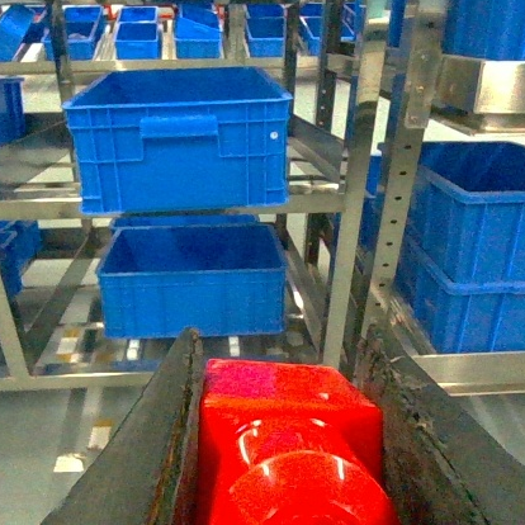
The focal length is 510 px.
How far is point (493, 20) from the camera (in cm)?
69.0
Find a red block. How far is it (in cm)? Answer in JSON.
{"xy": [291, 439], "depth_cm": 7.8}
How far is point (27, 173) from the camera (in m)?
1.116
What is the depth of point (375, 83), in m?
0.791
